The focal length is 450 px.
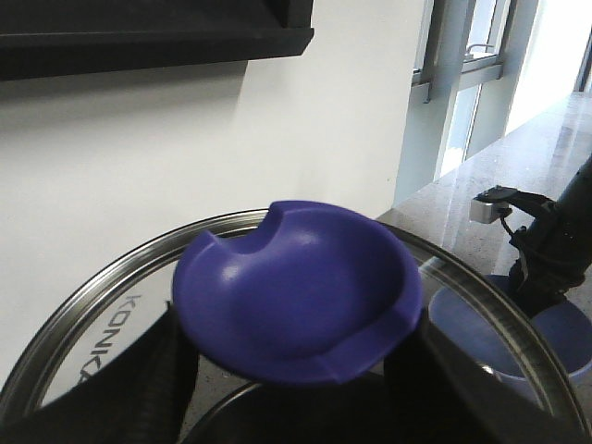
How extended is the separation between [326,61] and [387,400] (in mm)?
410

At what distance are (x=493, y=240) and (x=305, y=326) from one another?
2.353 feet

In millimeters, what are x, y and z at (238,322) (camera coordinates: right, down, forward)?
(-13, 27, 102)

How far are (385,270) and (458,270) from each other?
0.07 m

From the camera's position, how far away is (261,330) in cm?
10.2

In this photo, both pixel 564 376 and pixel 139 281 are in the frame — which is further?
pixel 139 281

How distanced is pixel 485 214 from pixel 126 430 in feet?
1.62

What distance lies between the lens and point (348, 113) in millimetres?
608

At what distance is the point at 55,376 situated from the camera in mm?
150

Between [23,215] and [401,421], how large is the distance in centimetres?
30.4

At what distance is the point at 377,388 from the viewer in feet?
0.75

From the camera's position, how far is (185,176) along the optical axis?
0.42 meters

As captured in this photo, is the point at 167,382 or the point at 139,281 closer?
the point at 167,382

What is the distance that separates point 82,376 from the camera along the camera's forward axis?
0.503ft

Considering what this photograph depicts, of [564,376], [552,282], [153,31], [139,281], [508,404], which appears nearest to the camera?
[508,404]

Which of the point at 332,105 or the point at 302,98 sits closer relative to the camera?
the point at 302,98

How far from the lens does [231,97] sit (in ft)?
1.43

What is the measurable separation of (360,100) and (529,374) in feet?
1.67

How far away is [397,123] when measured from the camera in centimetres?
73.7

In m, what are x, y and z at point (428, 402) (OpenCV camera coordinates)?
(0.025, 0.037, 0.086)

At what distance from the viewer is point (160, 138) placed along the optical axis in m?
0.39

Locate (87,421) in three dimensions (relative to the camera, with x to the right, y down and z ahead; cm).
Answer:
(-2.9, 3.1, 6.5)

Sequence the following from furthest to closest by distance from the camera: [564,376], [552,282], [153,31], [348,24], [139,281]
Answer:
[348,24] > [552,282] > [153,31] > [139,281] > [564,376]
